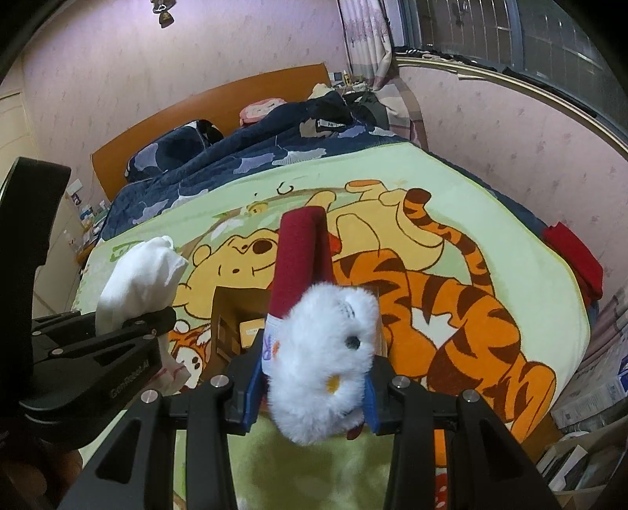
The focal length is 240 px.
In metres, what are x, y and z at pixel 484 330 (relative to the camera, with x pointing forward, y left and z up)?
(0.379, -0.351, -0.121)

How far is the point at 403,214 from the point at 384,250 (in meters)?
0.166

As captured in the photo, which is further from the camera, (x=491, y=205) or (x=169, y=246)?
(x=491, y=205)

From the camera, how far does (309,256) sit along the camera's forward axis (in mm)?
104

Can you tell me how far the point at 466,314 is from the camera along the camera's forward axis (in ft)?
1.356

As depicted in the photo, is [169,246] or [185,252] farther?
[185,252]

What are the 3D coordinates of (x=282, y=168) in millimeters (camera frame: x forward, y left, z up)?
(917, 109, 418)

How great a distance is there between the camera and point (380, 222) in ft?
2.056

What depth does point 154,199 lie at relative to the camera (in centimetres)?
106.1

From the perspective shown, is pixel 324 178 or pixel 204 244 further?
pixel 324 178

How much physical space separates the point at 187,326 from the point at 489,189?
1.061 metres

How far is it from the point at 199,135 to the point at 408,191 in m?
1.389

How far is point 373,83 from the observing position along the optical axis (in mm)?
1281

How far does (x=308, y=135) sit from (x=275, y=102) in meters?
0.443

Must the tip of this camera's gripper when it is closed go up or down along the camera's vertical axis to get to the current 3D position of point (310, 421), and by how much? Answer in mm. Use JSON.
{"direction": "down", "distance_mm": 20}

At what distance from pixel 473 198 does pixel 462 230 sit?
0.202 metres

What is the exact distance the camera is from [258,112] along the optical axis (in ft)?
4.306

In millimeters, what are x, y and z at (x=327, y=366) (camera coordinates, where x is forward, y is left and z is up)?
(79, -6, -33)

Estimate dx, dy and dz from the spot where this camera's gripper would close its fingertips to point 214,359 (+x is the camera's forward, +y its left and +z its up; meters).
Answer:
(0.154, 0.126, -0.080)

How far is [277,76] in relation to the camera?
4.379ft

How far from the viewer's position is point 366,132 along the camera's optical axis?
113.6 centimetres

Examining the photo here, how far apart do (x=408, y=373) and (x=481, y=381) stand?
0.479 ft

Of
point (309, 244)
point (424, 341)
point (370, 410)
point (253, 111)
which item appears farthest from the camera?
point (253, 111)

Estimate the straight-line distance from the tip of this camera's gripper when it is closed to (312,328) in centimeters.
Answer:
4.8

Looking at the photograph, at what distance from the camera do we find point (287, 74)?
135.0cm

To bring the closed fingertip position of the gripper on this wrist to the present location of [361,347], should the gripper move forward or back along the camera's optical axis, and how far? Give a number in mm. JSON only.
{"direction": "back", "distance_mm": 45}

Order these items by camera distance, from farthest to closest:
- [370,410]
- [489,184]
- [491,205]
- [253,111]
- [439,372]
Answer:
[253,111] > [489,184] > [491,205] > [439,372] > [370,410]
